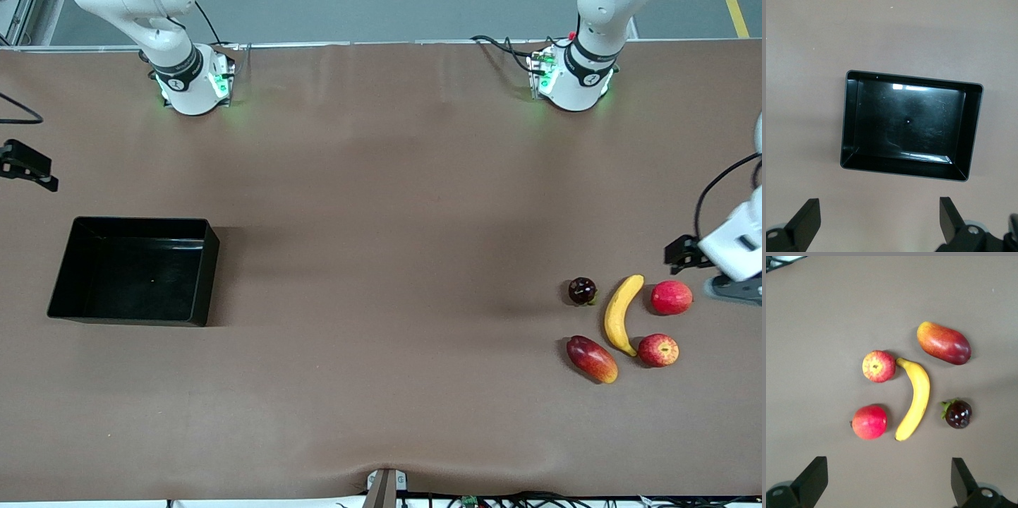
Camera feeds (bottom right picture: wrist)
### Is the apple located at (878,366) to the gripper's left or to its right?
left

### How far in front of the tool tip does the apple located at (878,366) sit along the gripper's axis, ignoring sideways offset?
0.277m

